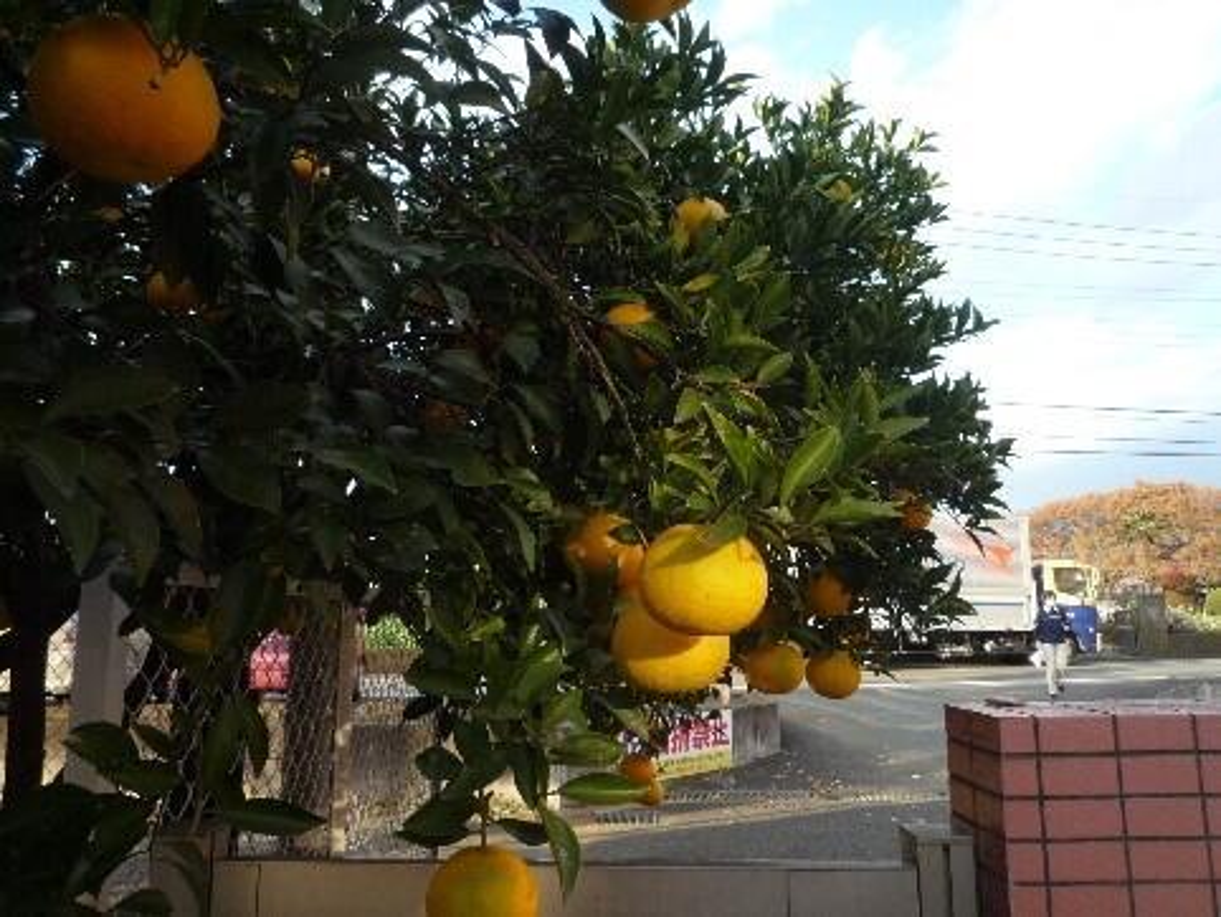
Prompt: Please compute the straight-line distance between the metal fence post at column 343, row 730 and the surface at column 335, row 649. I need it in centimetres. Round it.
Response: Roughly 23 centimetres in a straight line.

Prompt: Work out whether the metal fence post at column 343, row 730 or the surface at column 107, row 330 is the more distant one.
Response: The more distant is the metal fence post at column 343, row 730.

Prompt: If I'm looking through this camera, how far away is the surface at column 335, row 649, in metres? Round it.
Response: I'd estimate 4.02 metres.

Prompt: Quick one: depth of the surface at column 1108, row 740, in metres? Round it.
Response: The surface at column 1108, row 740 sits about 3.12 metres away.

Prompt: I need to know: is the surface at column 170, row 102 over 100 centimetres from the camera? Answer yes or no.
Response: yes

